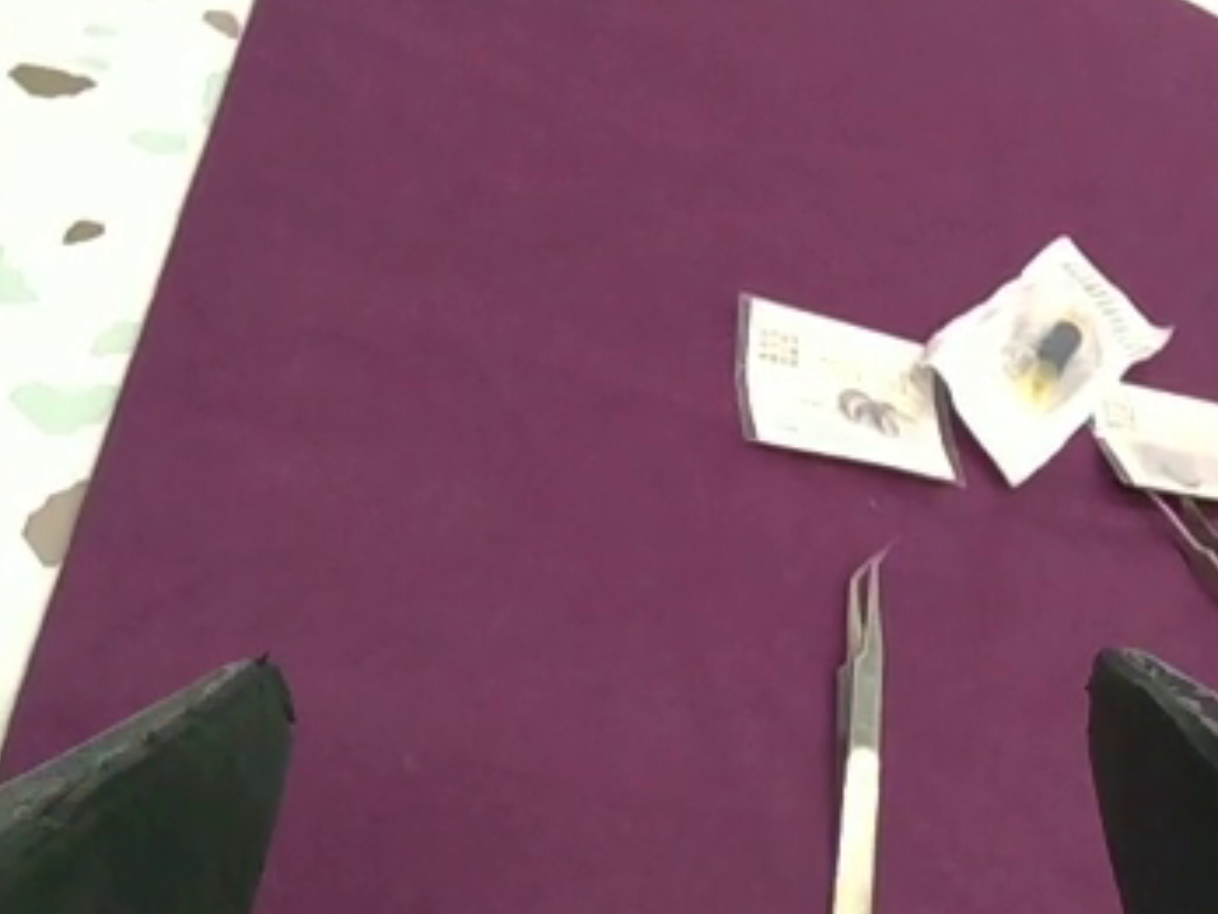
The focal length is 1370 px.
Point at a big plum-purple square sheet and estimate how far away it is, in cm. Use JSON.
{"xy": [614, 54], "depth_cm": 43.2}
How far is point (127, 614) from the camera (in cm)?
27.8
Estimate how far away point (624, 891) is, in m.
0.294
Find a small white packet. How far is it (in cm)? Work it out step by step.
Location: (1027, 365)
Endpoints: (983, 301), (1090, 408)
Apparent size = sqrt((1090 - 983)^2 + (408 - 301)^2) = 151 px
Real size ≈ 4.8 cm
Distance = focal length * real size / apparent size = 1370 * 4.8 / 151 = 43.5 cm
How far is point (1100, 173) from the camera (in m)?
0.516
